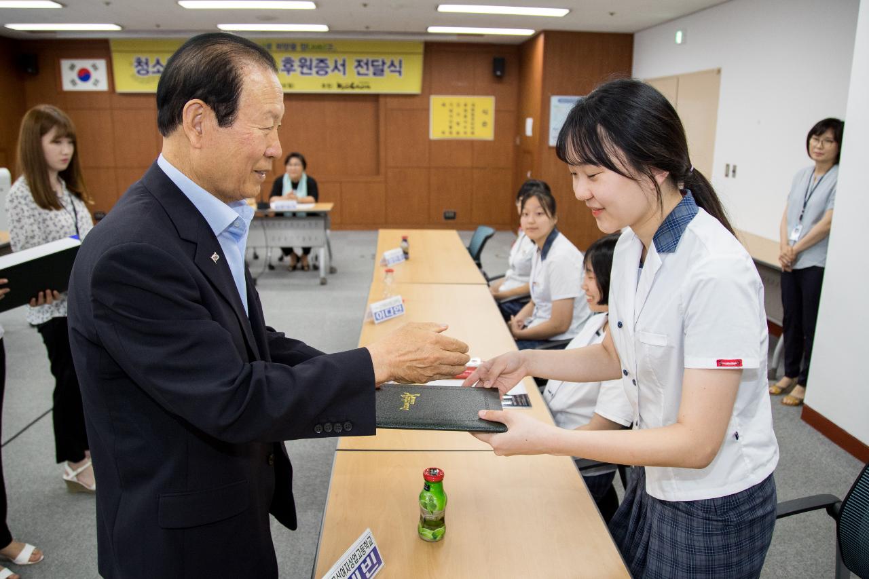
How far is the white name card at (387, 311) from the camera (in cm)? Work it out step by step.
Edge pixels: (370, 315), (403, 303)
Real size: about 17.4 cm
Size in the image = sqrt((403 - 370)^2 + (315 - 303)^2) = 35 px
Focal length: about 610 px
Depth = focal length * real size / size in the image = 610 * 17.4 / 35 = 303.3 cm
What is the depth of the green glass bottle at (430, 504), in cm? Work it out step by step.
Edge pixels: (434, 466), (431, 542)
Real size: about 16.9 cm
Size in the image = sqrt((434 - 431)^2 + (542 - 466)^2) = 76 px
Depth = focal length * real size / size in the image = 610 * 16.9 / 76 = 135.6 cm
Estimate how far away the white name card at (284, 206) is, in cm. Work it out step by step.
Edge pixels: (270, 205), (298, 206)
Real size: about 30.0 cm
Size in the image = sqrt((298 - 270)^2 + (206 - 205)^2) = 28 px
Depth = focal length * real size / size in the image = 610 * 30.0 / 28 = 653.6 cm
